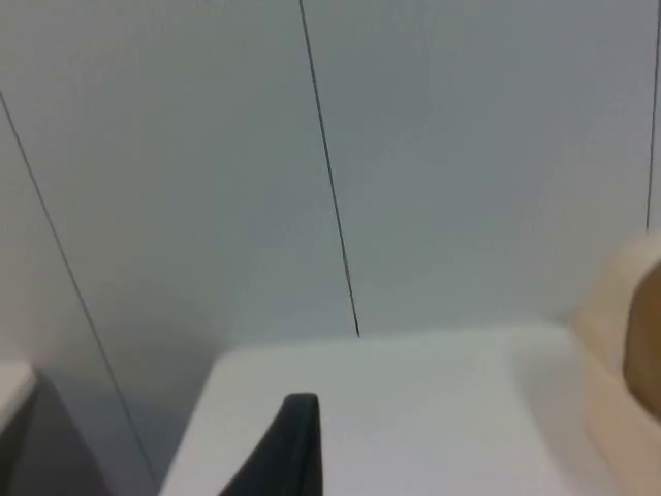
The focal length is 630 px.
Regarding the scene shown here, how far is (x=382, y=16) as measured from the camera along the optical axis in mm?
739

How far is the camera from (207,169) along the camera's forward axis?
2.759 feet

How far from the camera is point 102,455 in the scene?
110.0 cm

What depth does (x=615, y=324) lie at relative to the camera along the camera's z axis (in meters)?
0.60

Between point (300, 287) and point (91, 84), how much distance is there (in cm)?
38.2

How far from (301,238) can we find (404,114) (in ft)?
0.72

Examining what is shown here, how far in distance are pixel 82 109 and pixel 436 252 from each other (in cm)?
50.0

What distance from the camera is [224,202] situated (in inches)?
33.89

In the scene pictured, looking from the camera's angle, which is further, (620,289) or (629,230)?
(629,230)

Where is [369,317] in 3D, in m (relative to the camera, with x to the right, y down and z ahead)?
(0.051, 0.086, 0.931)

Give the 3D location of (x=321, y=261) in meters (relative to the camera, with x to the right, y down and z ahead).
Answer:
(-0.018, 0.004, 0.894)

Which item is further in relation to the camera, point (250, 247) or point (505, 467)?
point (250, 247)

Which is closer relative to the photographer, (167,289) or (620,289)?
(620,289)

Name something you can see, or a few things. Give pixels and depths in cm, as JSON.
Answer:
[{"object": "box", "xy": [619, 362], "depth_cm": 59.3}]

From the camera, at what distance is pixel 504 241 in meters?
0.86

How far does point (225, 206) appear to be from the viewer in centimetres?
86.3

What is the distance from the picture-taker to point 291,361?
918 millimetres

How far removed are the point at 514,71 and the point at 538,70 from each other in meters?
0.03
